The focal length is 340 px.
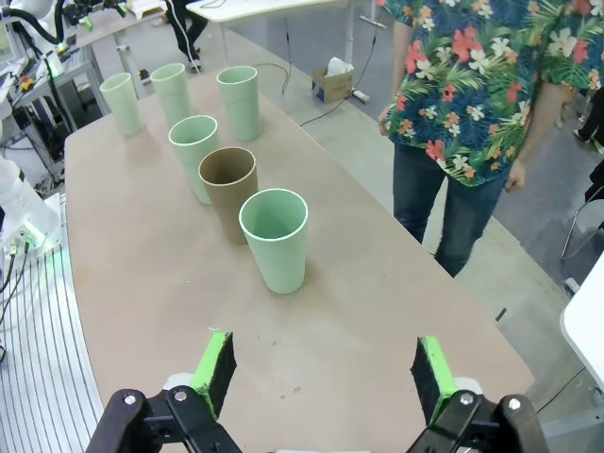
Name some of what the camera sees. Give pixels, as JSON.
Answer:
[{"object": "end mint cup", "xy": [275, 239]}]

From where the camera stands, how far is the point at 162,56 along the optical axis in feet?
11.255

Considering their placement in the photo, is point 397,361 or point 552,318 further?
point 552,318

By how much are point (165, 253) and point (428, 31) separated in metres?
0.701

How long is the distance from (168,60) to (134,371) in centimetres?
385.9

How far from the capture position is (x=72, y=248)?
0.611 metres

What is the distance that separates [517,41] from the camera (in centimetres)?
46.1

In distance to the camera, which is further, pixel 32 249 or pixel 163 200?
pixel 32 249

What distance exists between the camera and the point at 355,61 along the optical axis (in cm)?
300.6

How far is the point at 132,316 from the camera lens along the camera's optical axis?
0.519m

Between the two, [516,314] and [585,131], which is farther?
[585,131]

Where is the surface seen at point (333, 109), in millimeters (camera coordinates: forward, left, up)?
(2466, -242, 982)

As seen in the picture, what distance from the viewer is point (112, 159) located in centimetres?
77.8

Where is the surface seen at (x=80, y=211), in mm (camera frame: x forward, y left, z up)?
(673, 518, 61)

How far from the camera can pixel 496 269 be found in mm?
1573

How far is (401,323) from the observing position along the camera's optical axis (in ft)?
1.643

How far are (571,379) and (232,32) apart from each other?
474.2 cm

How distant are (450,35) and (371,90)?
7.475 ft
